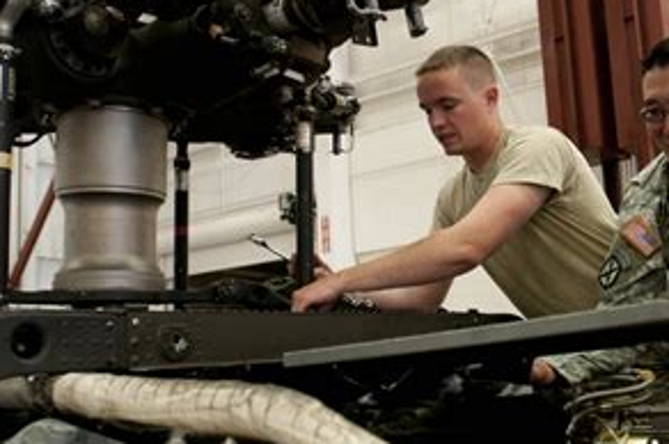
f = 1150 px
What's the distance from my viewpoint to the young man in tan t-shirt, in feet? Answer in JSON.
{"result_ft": 7.4}
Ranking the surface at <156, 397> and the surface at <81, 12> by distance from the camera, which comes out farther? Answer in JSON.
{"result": "surface at <81, 12>"}
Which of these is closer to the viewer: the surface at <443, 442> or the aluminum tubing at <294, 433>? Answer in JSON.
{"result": "aluminum tubing at <294, 433>"}
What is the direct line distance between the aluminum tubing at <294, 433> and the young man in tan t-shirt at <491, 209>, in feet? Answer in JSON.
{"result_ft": 3.1}
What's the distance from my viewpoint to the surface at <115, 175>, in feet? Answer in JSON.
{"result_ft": 6.8}
